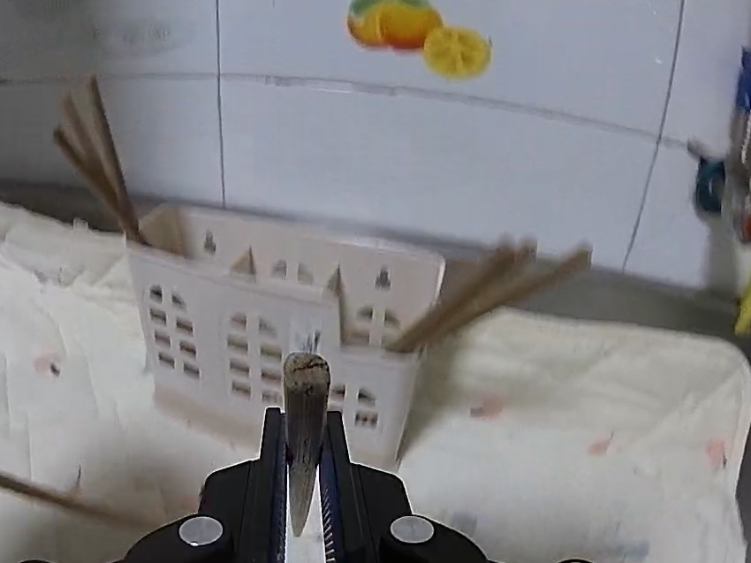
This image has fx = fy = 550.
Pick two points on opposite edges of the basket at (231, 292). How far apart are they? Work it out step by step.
Real span ≈ 15.2 cm
Edges: (249, 439), (292, 224)
Span in pixels = √((292 − 249)² + (439 − 224)²) = 219 px
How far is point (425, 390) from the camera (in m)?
0.414
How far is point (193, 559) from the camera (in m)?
0.072
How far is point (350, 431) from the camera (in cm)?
34.2
